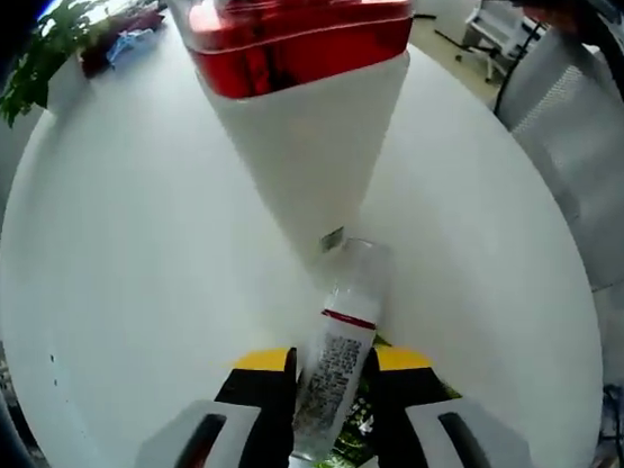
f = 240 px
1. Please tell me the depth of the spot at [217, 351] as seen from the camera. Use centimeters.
It's about 12.8 centimeters away.
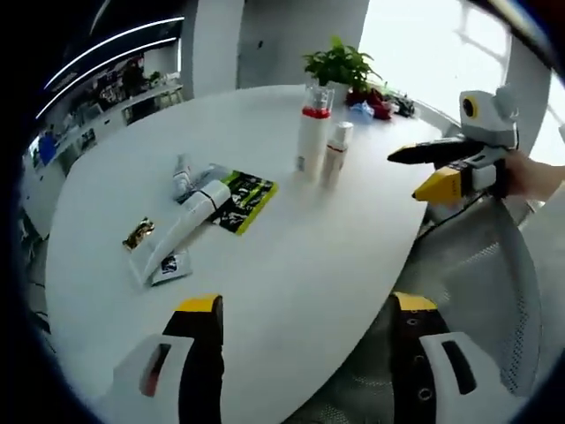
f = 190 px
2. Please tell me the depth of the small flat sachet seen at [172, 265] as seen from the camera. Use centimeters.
It's about 19.0 centimeters away.
